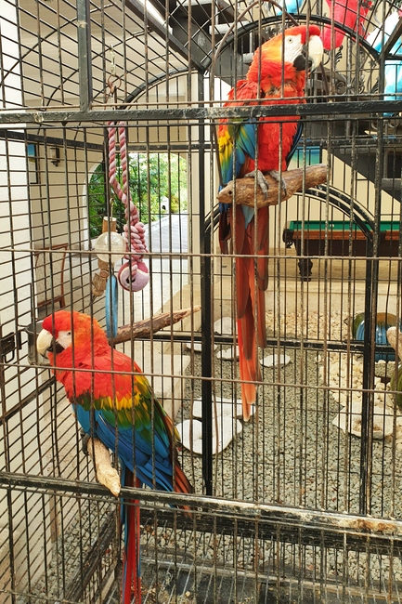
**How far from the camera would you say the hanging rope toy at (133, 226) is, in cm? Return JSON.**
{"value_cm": 154.6}

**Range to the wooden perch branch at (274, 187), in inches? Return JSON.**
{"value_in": 57.4}

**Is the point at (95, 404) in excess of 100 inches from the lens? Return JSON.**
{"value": false}

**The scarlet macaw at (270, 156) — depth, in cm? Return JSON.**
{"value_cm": 157.2}

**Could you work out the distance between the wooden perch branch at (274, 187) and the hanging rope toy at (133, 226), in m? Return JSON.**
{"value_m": 0.319}

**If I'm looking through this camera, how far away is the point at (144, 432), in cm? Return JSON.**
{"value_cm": 148.9}

